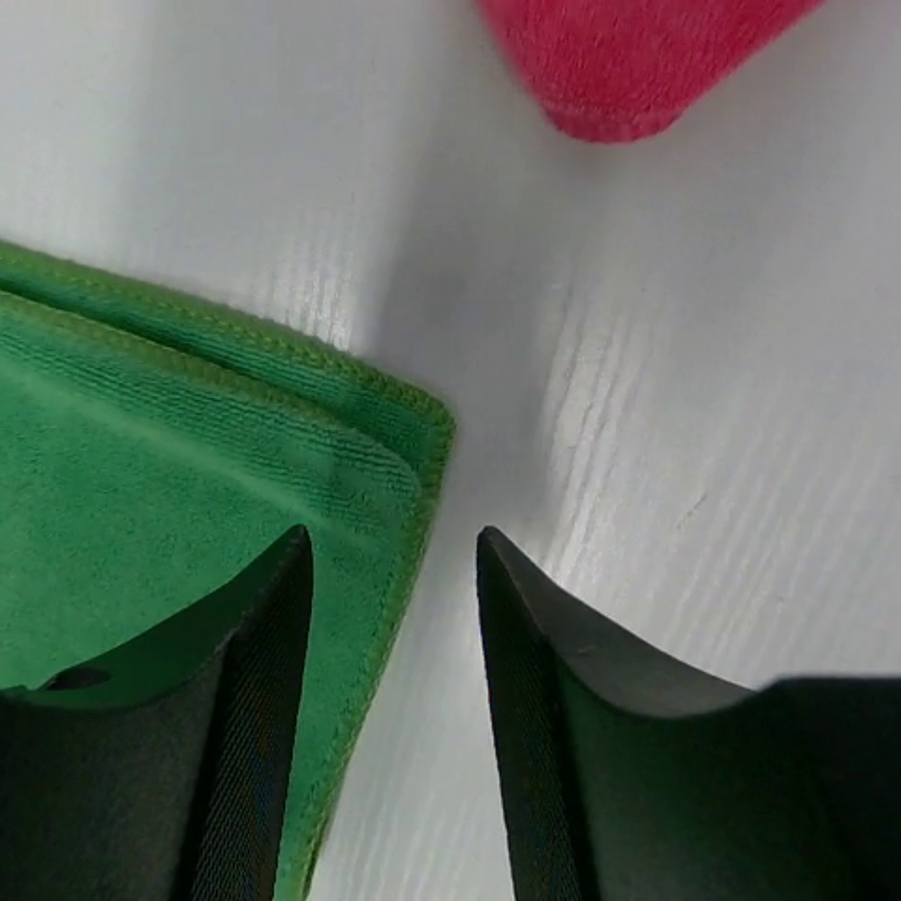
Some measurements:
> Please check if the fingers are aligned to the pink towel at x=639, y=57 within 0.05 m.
no
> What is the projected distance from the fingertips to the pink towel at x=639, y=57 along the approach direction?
0.062 m
